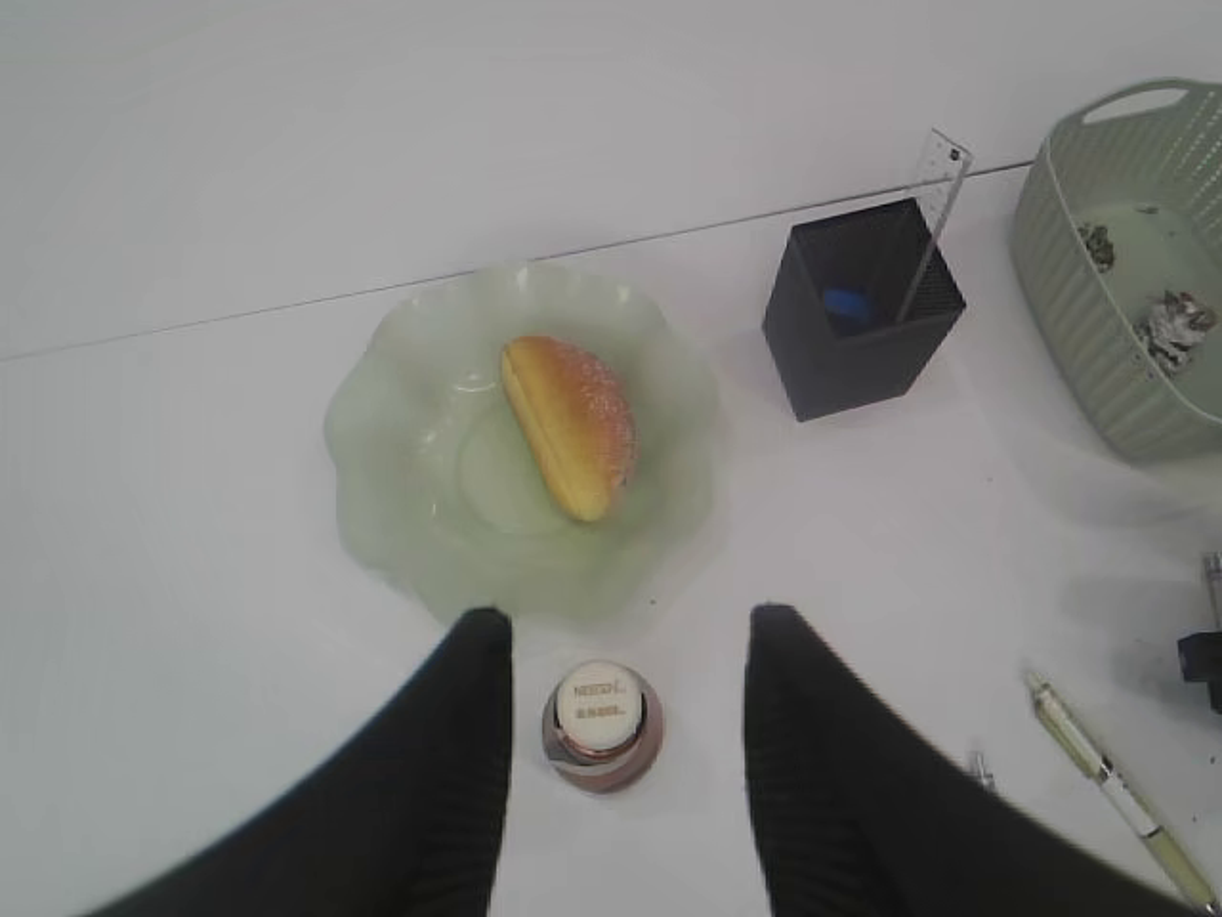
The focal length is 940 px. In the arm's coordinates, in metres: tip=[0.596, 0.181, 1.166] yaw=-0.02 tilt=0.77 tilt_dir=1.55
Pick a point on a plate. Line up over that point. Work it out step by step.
Plate: pixel (384, 461)
Spot straight below the gripper: (613, 784)
Offset right in the image ≈ -0.130 m
Offset up in the image ≈ 0.169 m
Image right, in the arm's axes = (cos(yaw), sin(yaw)) = (cos(-0.02), sin(-0.02)) = (1.000, -0.020)
Image up, in the arm's axes = (-sin(yaw), cos(yaw)) = (0.020, 1.000)
Move = offset right × image right + offset up × image up = -0.130 × (1.000, -0.020) + 0.169 × (0.020, 1.000) = (-0.127, 0.172) m
New position = tip + move = (0.596, 0.181) + (-0.127, 0.172) = (0.469, 0.353) m
Distance to move = √((-0.127)² + 0.172²) = 0.214 m
Lined up to begin with (within 0.02 m)? 0.214 ≥ 0.02, so no
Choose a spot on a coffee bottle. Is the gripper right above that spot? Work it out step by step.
Coffee bottle: pixel (602, 717)
Spot straight below the gripper: (613, 784)
Offset right in the image ≈ -0.005 m
Offset up in the image ≈ 0.020 m
Image right, in the arm's axes = (cos(yaw), sin(yaw)) = (cos(-0.02), sin(-0.02)) = (1.000, -0.020)
Image up, in the arm's axes = (-sin(yaw), cos(yaw)) = (0.020, 1.000)
Move = offset right × image right + offset up × image up = -0.005 × (1.000, -0.020) + 0.020 × (0.020, 1.000) = (-0.005, 0.020) m
New position = tip + move = (0.596, 0.181) + (-0.005, 0.020) = (0.591, 0.201) m
Distance to move = √((-0.005)² + 0.020²) = 0.021 m
Lined up (within 0.02 m)? 0.021 ≥ 0.02, so no
